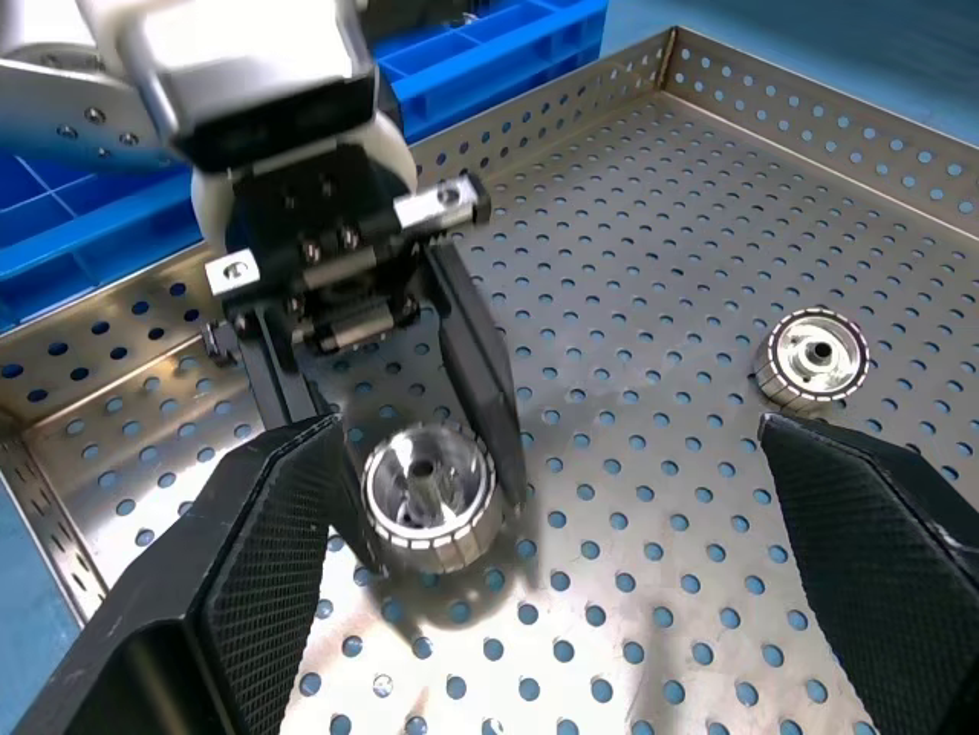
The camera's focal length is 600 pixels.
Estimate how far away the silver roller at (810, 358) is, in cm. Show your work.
Physical size: about 3.6 cm
Edge pixels: (793, 312), (826, 401)
Apparent size = sqrt((826 - 793)^2 + (401 - 312)^2) = 95 px
Distance from the camera = focal length * physical size / apparent size = 600 * 3.6 / 95 = 22.7 cm
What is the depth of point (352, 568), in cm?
19.3
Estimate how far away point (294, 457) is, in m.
0.081
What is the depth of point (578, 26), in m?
0.328
